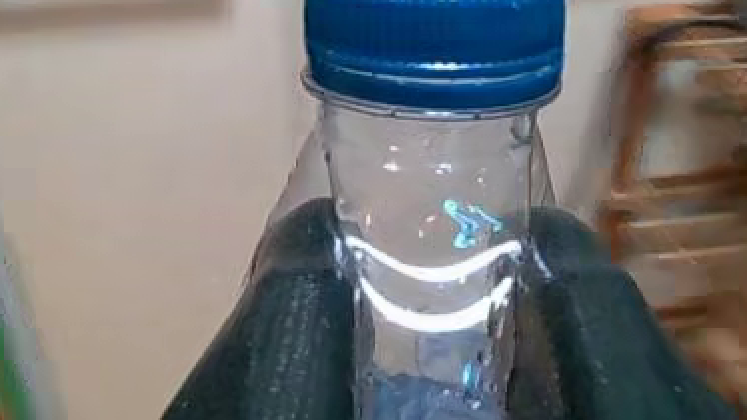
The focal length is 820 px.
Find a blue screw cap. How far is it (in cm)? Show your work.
Pixel: (436, 25)
Opposite edges: (304, 32), (564, 32)
Apparent size = 564 - 304 = 260 px
True size: about 2.6 cm
Depth = focal length * true size / apparent size = 820 * 2.6 / 260 = 8.2 cm
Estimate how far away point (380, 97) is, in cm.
7.9
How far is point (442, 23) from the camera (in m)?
0.075
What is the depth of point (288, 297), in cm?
7.3
